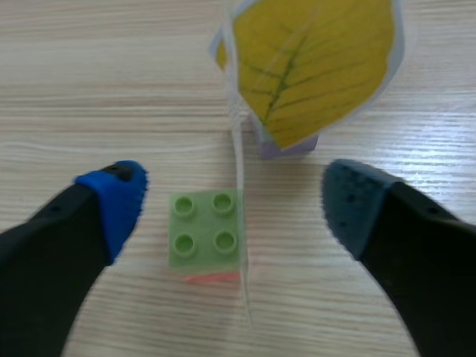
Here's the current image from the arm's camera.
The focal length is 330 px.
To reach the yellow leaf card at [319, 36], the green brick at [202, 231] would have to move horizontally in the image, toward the right.
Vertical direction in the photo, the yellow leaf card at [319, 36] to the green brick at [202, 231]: down.
